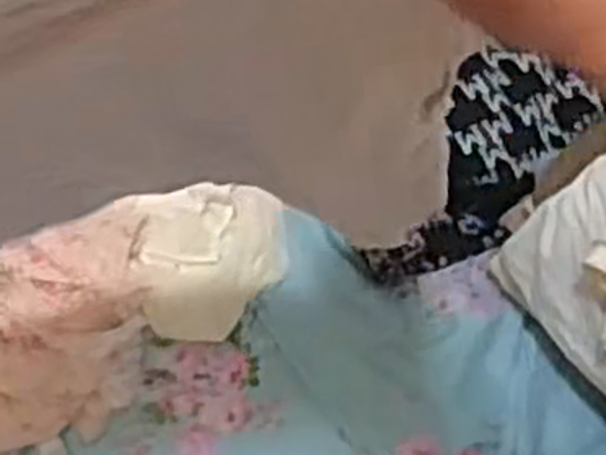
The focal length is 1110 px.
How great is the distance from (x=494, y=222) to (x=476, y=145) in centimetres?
7.8

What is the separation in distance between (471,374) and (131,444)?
294mm

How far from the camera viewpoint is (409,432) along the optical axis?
3.080 feet

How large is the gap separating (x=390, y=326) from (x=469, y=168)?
15.2cm

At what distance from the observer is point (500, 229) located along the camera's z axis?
0.977 m

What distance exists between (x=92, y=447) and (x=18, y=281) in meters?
0.158

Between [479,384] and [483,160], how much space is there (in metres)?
0.189

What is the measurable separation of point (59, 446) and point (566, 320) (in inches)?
16.61

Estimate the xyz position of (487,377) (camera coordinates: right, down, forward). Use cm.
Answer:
(15.5, 12.6, 96.7)

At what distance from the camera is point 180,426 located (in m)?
0.929

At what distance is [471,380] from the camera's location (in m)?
0.964

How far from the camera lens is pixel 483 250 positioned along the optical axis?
994 millimetres

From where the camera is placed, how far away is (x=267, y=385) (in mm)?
955

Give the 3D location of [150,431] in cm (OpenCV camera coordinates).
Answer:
(-12.7, 17.1, 92.2)

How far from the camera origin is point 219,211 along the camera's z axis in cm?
100.7

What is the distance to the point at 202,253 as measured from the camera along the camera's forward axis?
3.242 ft

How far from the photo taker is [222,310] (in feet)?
3.193

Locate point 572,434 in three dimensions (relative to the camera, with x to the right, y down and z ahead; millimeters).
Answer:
(219, 169, 948)
